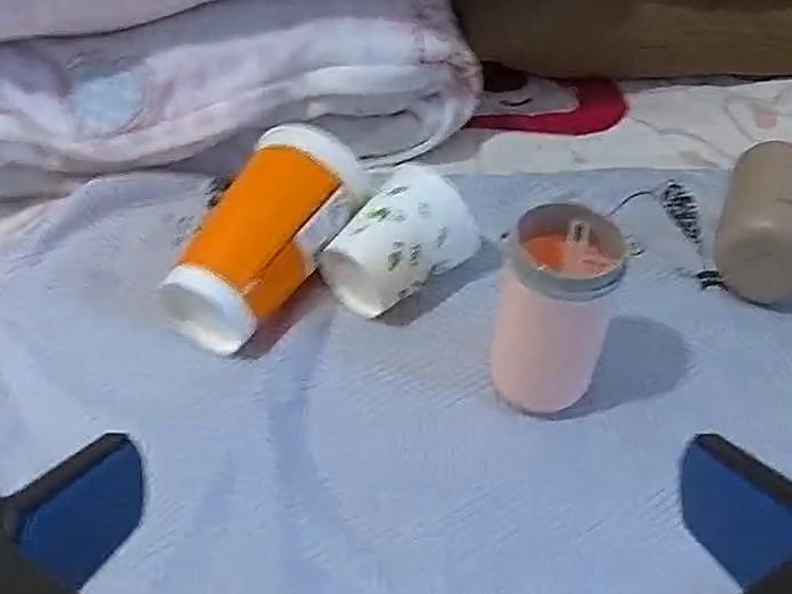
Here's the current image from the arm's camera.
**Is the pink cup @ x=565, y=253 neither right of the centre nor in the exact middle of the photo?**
No

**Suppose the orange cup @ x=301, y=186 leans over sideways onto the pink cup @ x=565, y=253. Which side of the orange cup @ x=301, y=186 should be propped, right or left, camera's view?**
Right

